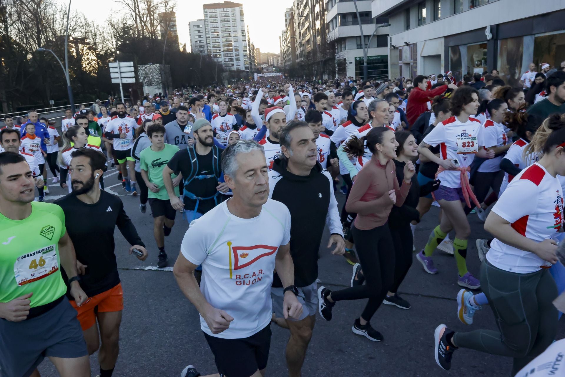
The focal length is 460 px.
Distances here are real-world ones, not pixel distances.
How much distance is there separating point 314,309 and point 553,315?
158cm

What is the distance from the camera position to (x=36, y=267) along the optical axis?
280 centimetres

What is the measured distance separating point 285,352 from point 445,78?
14.2 metres

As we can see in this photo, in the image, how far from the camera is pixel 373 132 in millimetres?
4117

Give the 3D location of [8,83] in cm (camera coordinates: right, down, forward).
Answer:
(-2408, -919, 4003)

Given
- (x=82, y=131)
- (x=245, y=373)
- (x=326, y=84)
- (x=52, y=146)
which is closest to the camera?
(x=245, y=373)

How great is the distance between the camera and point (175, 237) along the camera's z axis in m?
7.51

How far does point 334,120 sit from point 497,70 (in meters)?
17.4

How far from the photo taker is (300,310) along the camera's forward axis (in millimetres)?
2666

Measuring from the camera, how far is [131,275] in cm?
604

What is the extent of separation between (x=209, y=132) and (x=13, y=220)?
293 cm

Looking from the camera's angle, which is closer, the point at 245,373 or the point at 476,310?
the point at 245,373

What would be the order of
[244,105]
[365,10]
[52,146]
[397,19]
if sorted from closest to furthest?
[52,146] → [244,105] → [397,19] → [365,10]

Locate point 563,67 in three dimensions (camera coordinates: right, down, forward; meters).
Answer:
(7.27, -3.14, 11.78)

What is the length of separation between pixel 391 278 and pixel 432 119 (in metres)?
4.48

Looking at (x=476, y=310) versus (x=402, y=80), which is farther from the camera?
(x=402, y=80)

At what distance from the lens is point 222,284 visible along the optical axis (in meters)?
2.59

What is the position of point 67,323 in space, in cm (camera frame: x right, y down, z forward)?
(-135, 85, 287)

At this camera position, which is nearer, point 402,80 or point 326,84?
point 402,80

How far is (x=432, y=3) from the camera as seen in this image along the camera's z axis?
1319 inches

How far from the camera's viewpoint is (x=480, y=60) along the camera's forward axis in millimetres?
26641

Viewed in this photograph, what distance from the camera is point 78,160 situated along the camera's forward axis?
3.47m

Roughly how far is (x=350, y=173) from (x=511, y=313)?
3.04 m
